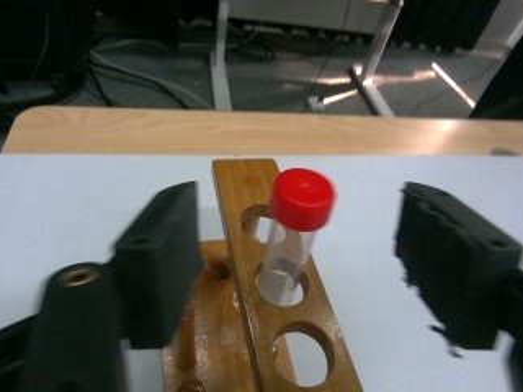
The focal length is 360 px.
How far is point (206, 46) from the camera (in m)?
1.79
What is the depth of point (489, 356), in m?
0.23
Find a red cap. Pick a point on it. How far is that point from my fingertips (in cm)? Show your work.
Where the fingertips would meet: at (296, 220), depth ≈ 11.4 cm
Red cap: at (301, 203), depth ≈ 10.9 cm
Forward = object depth - fingertip depth = 10.9 - 11.4 = -0.5 cm
Right of the fingertips ≈ 0.1 cm
Down from the fingertips ≈ -0.5 cm
Distance = √(forward² + right² + down²) = √((-0.5)² + 0.1² + (-0.5)²) = 0.7 cm
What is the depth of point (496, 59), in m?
2.35
